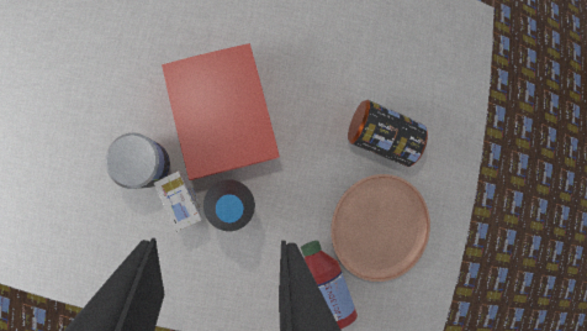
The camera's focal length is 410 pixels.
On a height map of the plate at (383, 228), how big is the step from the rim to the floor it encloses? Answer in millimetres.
~11 mm.
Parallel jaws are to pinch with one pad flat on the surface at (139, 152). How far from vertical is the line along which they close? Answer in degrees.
~0°.
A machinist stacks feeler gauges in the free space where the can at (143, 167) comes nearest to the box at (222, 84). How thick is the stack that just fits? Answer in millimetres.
~26 mm.
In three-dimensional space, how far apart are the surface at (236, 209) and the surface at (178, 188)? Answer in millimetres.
~128 mm.
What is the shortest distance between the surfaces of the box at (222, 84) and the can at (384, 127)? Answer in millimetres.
~115 mm.
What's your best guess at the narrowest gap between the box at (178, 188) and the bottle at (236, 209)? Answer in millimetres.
~10 mm.
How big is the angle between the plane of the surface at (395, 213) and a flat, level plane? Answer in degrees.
~0°.
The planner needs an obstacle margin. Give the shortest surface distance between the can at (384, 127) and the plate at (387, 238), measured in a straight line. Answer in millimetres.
~21 mm.
